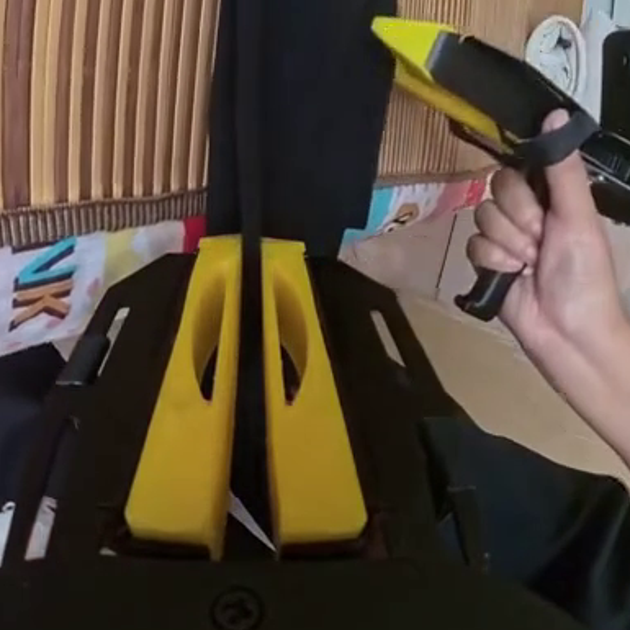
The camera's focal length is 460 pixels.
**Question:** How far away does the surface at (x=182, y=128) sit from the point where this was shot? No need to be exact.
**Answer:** 24 cm

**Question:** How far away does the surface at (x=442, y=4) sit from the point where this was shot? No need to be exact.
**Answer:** 39 cm

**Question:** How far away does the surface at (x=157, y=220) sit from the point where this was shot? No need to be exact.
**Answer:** 26 cm

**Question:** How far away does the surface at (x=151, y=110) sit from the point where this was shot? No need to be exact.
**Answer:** 22 cm

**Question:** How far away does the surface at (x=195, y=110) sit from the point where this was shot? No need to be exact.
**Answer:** 24 cm

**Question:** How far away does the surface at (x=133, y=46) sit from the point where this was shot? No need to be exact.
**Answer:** 19 cm

